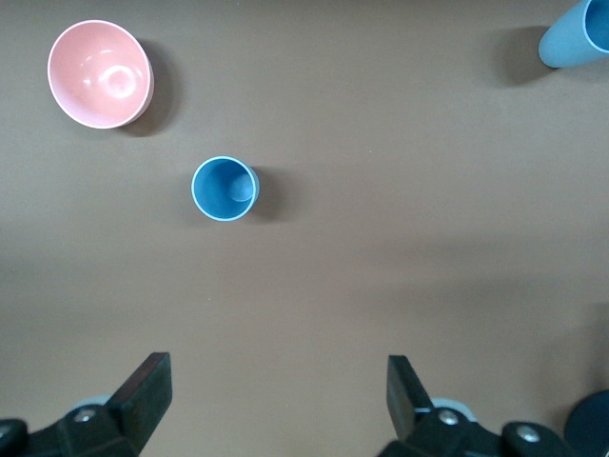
range point 28,185 to the pink bowl at 100,73 (inches)	8.2
range point 529,135 to point 286,192 (inches)	14.4
range point 53,226 to point 317,143 (inches)	16.8
range point 309,28 to point 311,150 (inches)	6.7
the pink bowl at 100,73 depth (inches)	20.3
point 28,185 distance from lens (inches)	21.9
distance camera to point 309,28 (inches)	20.3
